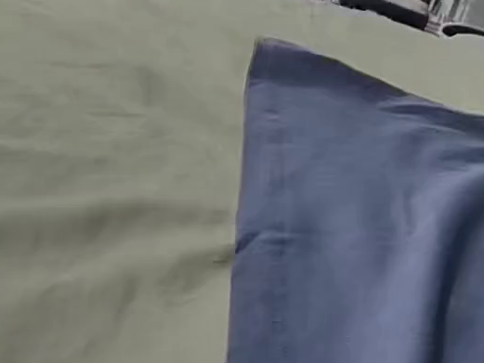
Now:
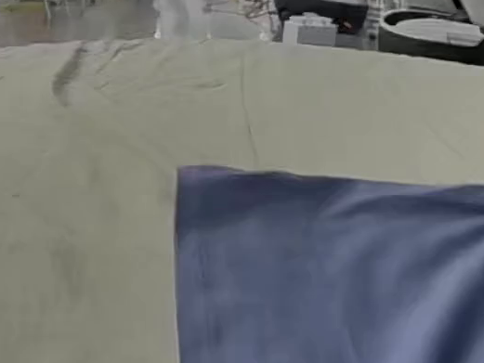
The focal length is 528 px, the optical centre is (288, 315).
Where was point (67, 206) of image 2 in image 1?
[146, 53]
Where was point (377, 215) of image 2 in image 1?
[424, 118]
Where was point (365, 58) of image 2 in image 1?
[423, 36]
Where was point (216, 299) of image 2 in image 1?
[277, 124]
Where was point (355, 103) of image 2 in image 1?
[410, 57]
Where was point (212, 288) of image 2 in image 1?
[274, 117]
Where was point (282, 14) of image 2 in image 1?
[344, 7]
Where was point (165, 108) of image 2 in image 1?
[239, 18]
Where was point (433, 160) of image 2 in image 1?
[476, 107]
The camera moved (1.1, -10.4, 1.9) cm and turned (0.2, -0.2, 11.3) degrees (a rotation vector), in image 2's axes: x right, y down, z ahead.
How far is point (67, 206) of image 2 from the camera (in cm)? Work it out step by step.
Same point in image 1: (146, 53)
Lens distortion: too large to triangulate
Estimated depth ≈ 36.9 cm
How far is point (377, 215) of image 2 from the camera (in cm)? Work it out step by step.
Same point in image 1: (424, 118)
Lens distortion: too large to triangulate
Estimated depth ≈ 39.1 cm
